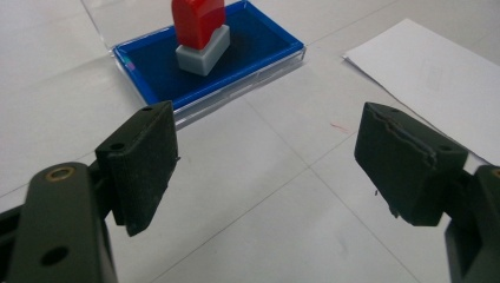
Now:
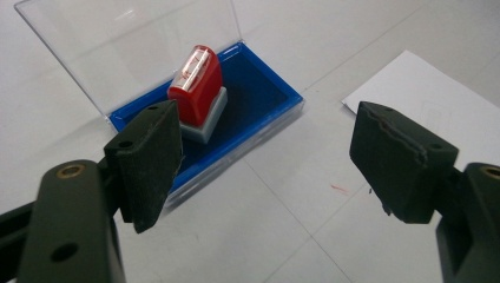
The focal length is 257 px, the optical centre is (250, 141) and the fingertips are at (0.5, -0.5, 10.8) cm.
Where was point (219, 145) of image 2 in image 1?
[219, 78]
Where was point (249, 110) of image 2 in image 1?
[250, 52]
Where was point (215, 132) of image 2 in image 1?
[215, 67]
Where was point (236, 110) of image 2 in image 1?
[238, 51]
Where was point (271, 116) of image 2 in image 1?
[272, 58]
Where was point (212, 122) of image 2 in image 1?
[214, 54]
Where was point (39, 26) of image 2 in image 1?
out of view
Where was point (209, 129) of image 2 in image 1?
[210, 59]
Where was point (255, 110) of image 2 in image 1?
[256, 52]
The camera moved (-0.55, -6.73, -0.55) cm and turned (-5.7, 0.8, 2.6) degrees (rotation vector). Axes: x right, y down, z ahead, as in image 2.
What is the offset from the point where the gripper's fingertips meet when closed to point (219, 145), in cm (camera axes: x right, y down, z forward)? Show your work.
Same point in image 1: (219, 78)
Lens distortion: small
Without the rotation = (219, 78) rotated by (5.7, -0.8, -2.6) degrees = (211, 52)
Parallax in y = 52 - 145 = -93 px
Pixels from centre = 52 - 141 = -89 px
Depth = (focal length · move down - pixels from centre · move ahead) / parallax = (257 · (-6.73) - (-89) · (-0.55)) / (-93) = (-1729.61 - 48.95) / (-93) = -1778.56 / (-93) = 19.1 cm
Right of the camera = (x - centre x) · depth / focal length = (219 - 250) · 19.1 / 257 = -2.3 cm
Down from the camera = (y - centre y) · depth / focal length = (145 - 141) · 19.1 / 257 = 0.3 cm
Offset = (right, down, depth) - fingertips = (-2.3, 0.3, 19.1) - (0.5, -0.5, 10.8) = (-2.8, 0.8, 8.3) cm
Is that point where the fingertips would close? no
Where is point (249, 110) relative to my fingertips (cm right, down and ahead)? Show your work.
Same point in image 1: (250, 52)
Lens distortion: small
Without the rotation = (250, 52) rotated by (5.7, -0.8, -2.6) degrees = (242, 22)
Parallax in y = 22 - 110 = -88 px
Pixels from centre = 22 - 141 = -119 px
Depth = (focal length · move down - pixels from centre · move ahead) / parallax = (257 · (-6.73) - (-119) · (-0.55)) / (-88) = (-1729.61 - 65.45) / (-88) = -1795.06 / (-88) = 20.4 cm
Right of the camera = (x - centre x) · depth / focal length = (249 - 250) · 20.4 / 257 = -0.1 cm
Down from the camera = (y - centre y) · depth / focal length = (110 - 141) · 20.4 / 257 = -2.5 cm
Offset = (right, down, depth) - fingertips = (-0.1, -2.5, 20.4) - (0.5, -0.5, 10.8) = (-0.6, -2.0, 9.6) cm
Is that point where the fingertips would close? no
